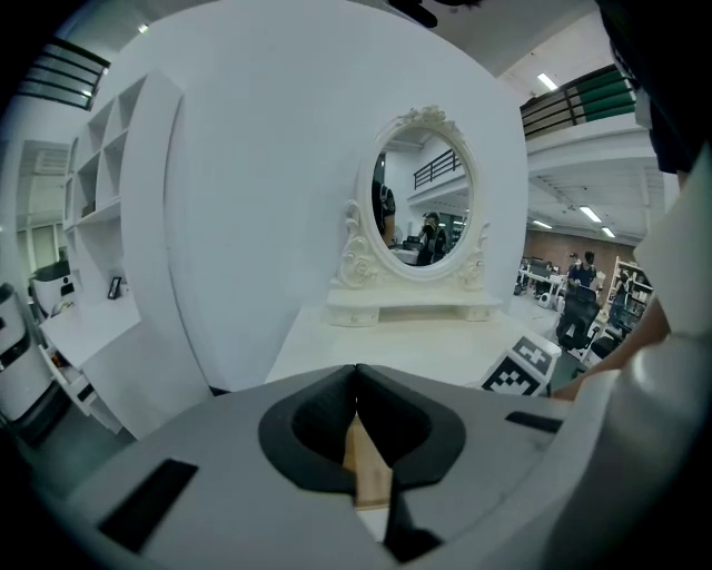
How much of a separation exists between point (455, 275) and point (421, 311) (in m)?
0.24

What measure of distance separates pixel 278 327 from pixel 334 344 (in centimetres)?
41.2

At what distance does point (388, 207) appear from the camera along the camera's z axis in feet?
2.21

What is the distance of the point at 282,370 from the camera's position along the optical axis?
388 mm

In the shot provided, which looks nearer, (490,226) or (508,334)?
(508,334)

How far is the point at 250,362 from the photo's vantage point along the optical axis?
839 millimetres

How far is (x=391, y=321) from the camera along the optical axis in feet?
2.11

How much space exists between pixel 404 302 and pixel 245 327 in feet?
2.60

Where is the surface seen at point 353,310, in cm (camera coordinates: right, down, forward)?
(-0.9, 9.4, 57.9)

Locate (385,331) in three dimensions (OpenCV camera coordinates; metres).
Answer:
(0.106, 0.172, 0.580)

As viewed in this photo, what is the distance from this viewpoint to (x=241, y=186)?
58.4cm

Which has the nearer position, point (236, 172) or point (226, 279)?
point (236, 172)

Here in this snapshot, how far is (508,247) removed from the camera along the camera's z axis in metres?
0.73

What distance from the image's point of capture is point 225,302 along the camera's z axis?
727 mm

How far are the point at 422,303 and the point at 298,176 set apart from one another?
69.4 centimetres

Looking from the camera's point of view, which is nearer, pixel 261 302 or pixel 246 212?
pixel 246 212

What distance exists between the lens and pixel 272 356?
0.83 metres

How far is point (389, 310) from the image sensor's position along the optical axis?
674 mm

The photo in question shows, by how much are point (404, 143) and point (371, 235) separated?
1.457ft

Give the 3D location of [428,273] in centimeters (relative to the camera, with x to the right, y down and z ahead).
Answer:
(31.8, -4.2, 69.7)

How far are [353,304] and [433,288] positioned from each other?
15.11 inches
